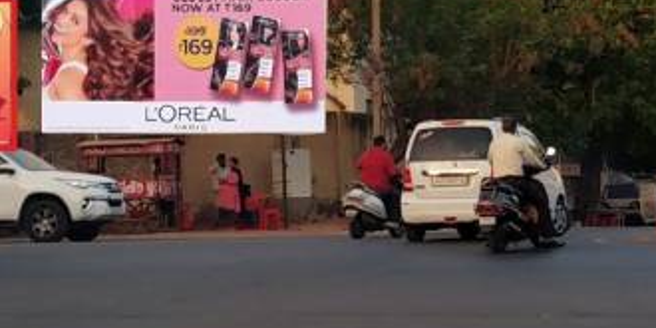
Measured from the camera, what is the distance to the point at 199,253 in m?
22.0

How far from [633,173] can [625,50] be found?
1842 cm

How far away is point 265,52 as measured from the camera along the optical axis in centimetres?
3586

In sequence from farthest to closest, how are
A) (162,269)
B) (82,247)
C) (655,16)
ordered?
(655,16) → (82,247) → (162,269)

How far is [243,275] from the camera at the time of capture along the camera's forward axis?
1774 centimetres

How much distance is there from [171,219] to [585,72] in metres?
19.8

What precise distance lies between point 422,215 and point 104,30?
49.9 ft

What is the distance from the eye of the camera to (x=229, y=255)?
2144 cm

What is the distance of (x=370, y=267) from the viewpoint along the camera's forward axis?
1821 cm

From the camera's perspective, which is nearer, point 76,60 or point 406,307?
point 406,307

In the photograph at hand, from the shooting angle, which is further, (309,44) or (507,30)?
(507,30)

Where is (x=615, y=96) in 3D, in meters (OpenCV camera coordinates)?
(8.66, -2.05, 50.48)

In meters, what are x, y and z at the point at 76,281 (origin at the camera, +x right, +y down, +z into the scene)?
(-2.63, 1.23, 17.31)

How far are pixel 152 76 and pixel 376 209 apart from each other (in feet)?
34.0

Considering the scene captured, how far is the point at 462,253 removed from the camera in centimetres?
2022

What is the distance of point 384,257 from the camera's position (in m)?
19.7

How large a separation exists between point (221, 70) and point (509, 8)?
10.00 m

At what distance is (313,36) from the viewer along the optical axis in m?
35.7

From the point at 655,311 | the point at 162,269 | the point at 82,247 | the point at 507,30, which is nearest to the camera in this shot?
the point at 655,311

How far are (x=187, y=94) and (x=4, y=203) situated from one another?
834cm

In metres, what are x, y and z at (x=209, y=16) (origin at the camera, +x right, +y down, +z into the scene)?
(-2.57, -3.20, 35.98)

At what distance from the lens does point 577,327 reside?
12.1 meters

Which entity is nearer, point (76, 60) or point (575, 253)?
point (575, 253)
